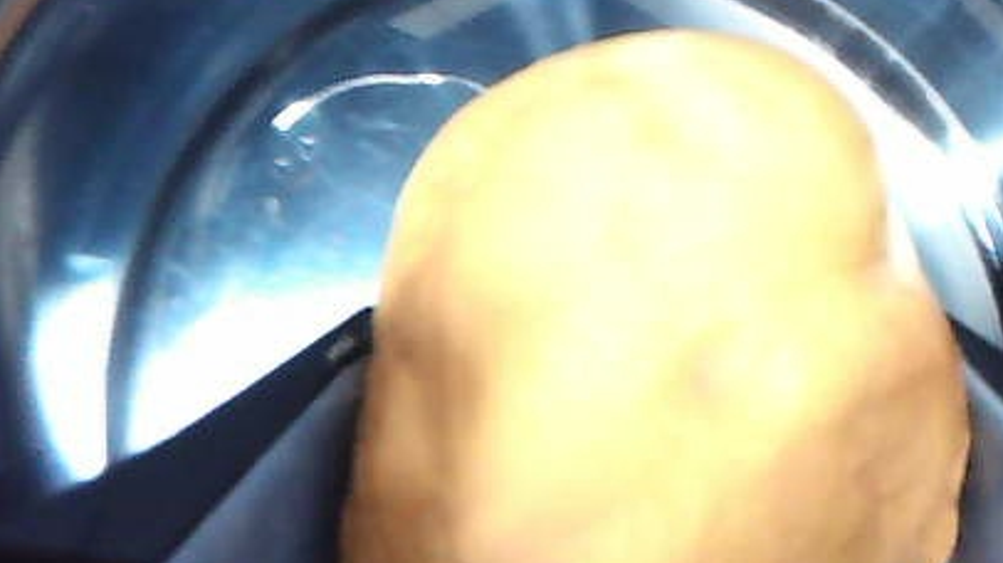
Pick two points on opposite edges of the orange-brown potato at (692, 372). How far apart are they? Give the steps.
True size ≈ 5.7 cm
Opposite edges: (366, 372), (962, 372)
Size in the image = 962 − 366 = 596 px
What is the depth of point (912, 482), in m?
0.10
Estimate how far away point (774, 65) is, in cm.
10.6
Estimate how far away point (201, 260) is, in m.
0.16
